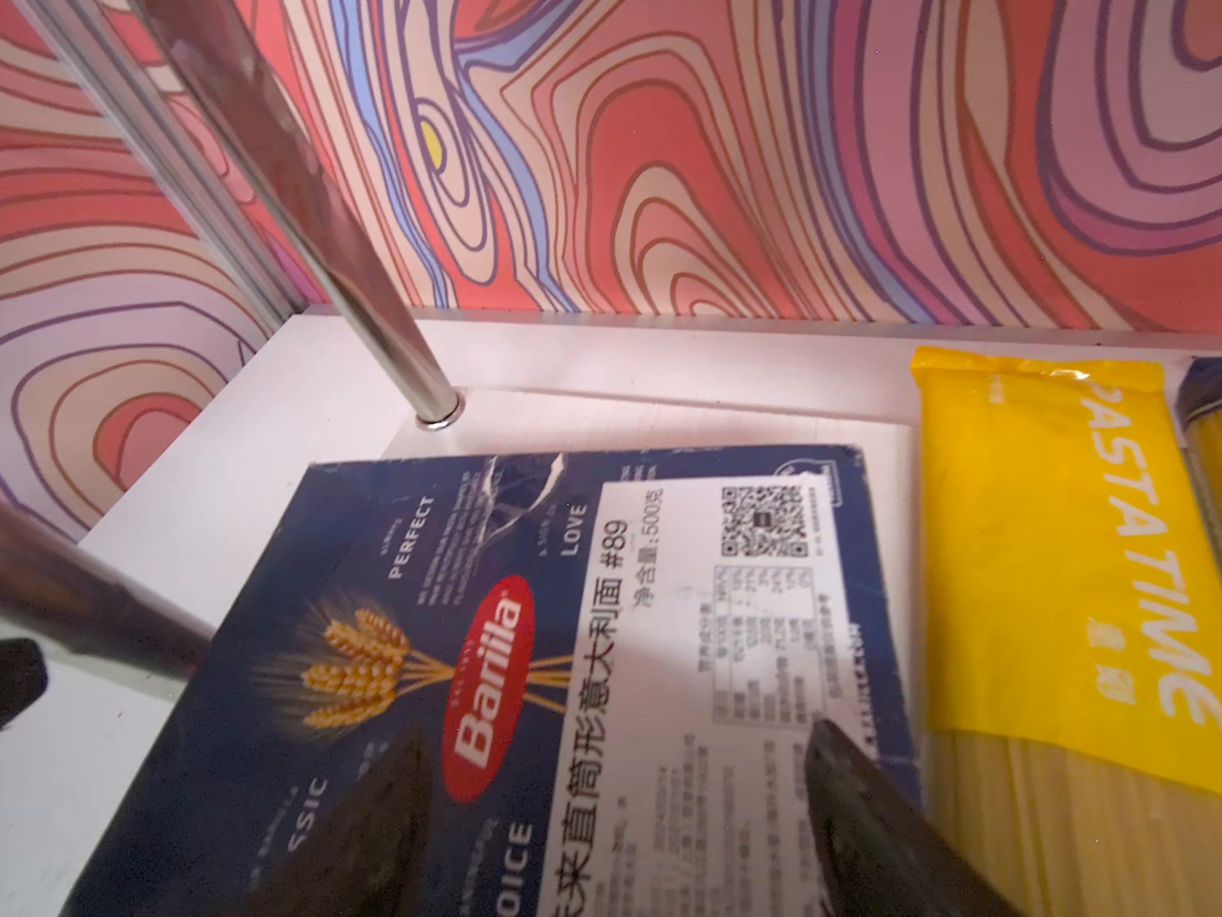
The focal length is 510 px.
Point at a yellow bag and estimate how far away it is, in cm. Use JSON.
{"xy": [1042, 555], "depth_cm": 16.7}
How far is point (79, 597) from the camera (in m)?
0.16
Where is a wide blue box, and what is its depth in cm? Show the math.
Location: (463, 636)
Opposite edges: (192, 680), (901, 680)
Apparent size = 901 - 192 = 709 px
True size ≈ 21.0 cm
Distance = focal length · true size / apparent size = 510 · 21.0 / 709 = 15.1 cm
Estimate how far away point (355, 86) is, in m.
0.39
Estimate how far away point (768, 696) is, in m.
0.13
